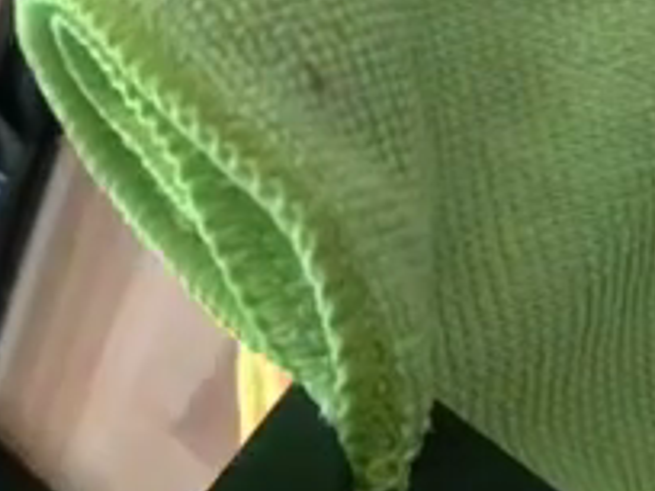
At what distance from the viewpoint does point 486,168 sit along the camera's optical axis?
11.7 cm

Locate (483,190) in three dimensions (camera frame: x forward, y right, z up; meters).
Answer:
(0.117, 0.017, 0.006)

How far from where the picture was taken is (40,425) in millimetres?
332

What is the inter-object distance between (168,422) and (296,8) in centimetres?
22.1

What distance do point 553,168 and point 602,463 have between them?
0.116 ft

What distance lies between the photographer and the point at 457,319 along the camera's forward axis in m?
0.116

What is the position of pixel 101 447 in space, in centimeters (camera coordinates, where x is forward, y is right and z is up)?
(32.0, -7.1, -6.3)

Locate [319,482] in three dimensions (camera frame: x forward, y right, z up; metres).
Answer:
(0.078, -0.001, -0.018)

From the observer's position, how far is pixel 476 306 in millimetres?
117

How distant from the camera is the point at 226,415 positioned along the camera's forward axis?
0.954 ft

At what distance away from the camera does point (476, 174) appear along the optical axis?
0.384ft

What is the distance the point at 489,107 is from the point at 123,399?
217 millimetres

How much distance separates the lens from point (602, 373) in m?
0.124

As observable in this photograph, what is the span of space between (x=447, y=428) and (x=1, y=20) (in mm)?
232

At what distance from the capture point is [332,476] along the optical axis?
0.080 metres

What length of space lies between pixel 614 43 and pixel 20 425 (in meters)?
0.265

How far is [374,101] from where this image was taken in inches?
4.05
